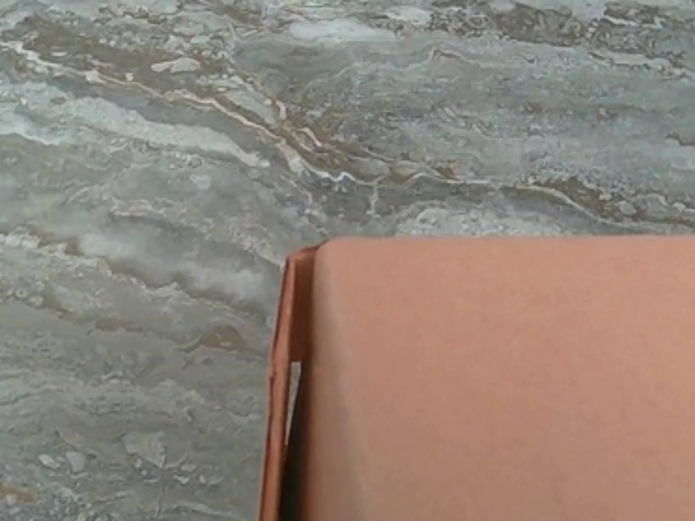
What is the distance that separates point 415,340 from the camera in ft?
0.189

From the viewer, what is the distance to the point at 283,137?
0.767 feet

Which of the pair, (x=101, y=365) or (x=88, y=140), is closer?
(x=101, y=365)

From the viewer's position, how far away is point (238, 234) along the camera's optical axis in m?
0.204

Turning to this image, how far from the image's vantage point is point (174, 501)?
0.153 meters

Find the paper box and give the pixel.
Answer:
(563, 456)

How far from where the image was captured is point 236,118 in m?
0.237

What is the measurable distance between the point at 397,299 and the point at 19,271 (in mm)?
155

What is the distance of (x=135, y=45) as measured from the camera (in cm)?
25.7

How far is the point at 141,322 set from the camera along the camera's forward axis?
181 millimetres

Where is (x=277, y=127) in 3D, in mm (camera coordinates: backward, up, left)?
(-236, 42, 23)

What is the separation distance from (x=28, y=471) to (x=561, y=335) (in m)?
0.133

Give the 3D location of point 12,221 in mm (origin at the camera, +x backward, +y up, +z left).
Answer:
(-197, 11, 94)

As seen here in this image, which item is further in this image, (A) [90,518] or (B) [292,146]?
(B) [292,146]

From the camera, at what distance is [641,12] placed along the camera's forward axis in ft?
1.012

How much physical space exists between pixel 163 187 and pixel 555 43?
0.162m

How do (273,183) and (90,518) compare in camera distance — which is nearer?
(90,518)

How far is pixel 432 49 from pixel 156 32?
3.97 inches
